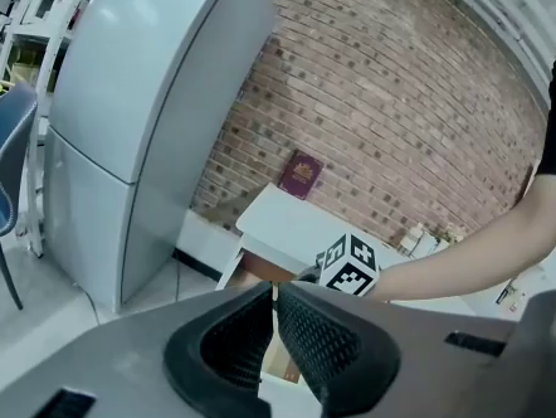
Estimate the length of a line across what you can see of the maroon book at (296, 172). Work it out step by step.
Physical span ≈ 15.9 cm
Endpoints: (285, 166), (313, 182)
Span in pixels = √((313 − 285)² + (182 − 166)²) = 32 px
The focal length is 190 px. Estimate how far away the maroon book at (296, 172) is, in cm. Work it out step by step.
Depth = focal length × physical span ÷ span in pixels = 190 × 15.9 ÷ 32 = 94.4 cm
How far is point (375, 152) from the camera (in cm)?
92.7
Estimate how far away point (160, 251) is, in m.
0.891
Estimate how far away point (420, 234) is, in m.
0.894
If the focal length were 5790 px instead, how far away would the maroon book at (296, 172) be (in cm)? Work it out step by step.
Depth = focal length × physical span ÷ span in pixels = 5790 × 15.9 ÷ 32 = 2876.9 cm
